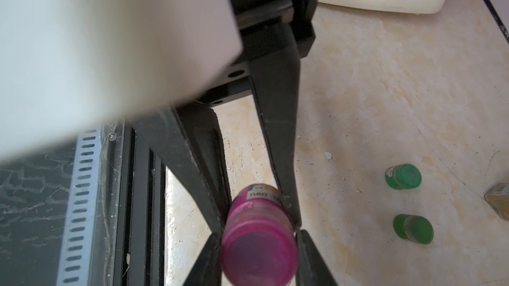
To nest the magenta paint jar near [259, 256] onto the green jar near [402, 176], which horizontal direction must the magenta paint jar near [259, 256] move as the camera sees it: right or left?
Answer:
right
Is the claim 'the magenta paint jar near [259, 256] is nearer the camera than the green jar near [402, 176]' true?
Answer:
yes
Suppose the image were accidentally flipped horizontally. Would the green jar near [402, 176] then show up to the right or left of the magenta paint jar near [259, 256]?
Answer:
left
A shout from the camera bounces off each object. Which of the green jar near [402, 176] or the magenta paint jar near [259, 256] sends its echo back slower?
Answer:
the green jar
